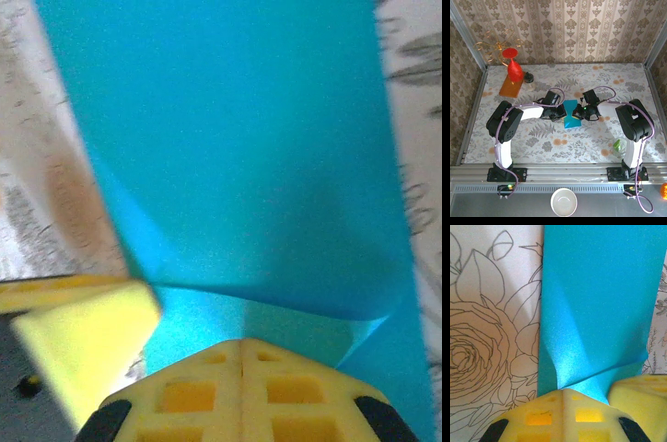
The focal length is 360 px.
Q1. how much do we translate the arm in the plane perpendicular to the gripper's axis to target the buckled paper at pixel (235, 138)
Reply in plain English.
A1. Before approaching the buckled paper at pixel (235, 138), the arm must first move 0.2 centimetres to the left and 5.5 centimetres up.

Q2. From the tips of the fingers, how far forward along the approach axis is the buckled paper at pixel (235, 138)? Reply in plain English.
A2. Measured along the approach axis, the fingertips are short of the buckled paper at pixel (235, 138) by 0.8 centimetres.

